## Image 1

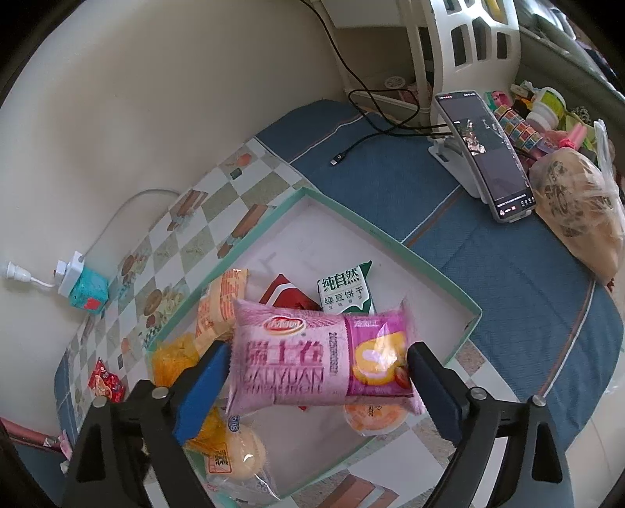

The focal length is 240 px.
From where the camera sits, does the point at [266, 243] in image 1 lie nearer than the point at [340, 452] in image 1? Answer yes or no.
no

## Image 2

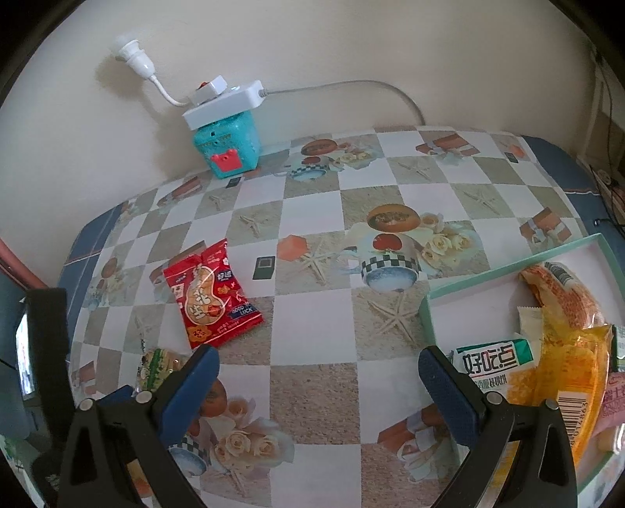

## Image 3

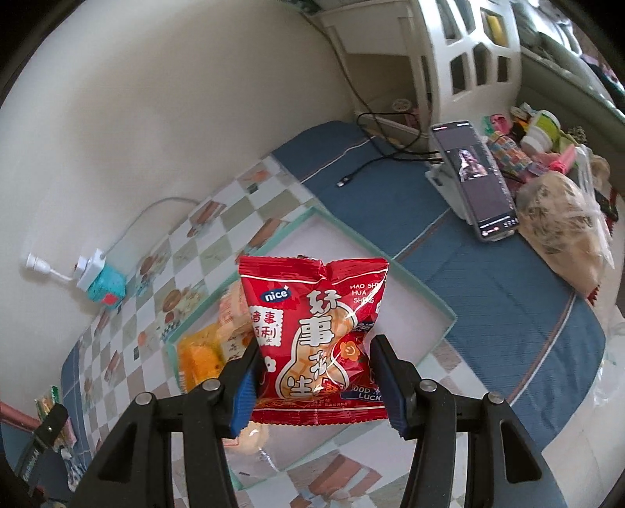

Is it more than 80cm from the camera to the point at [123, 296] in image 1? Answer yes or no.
no

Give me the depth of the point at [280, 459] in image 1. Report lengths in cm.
It's 17.2cm away.

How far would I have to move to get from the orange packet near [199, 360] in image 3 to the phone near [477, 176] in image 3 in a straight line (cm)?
approx 36.9cm

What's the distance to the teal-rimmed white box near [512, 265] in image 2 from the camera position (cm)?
14.6cm from the camera.

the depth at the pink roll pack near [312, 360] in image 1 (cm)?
9.4cm.

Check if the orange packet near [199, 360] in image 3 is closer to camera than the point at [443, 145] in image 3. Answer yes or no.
yes

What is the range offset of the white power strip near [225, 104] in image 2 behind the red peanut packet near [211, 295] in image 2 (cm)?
It's 4.9cm farther away.

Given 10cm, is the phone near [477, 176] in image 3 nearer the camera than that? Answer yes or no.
no

